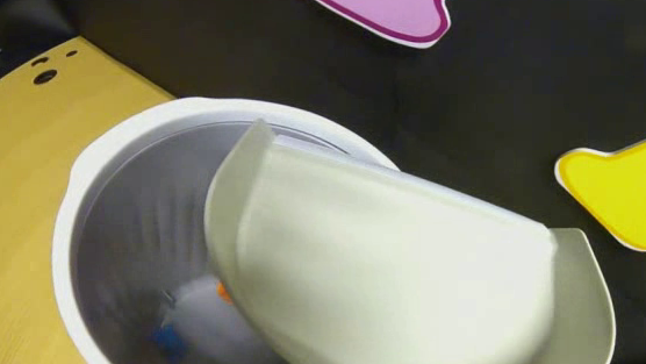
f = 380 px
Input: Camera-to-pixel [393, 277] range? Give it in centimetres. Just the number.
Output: 15.6
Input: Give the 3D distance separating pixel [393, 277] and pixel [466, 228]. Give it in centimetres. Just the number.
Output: 4.4
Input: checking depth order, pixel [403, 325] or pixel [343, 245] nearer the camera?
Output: pixel [403, 325]
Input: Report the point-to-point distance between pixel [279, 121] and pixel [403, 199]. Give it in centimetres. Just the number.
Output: 7.7
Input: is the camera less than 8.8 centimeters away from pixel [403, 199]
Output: No
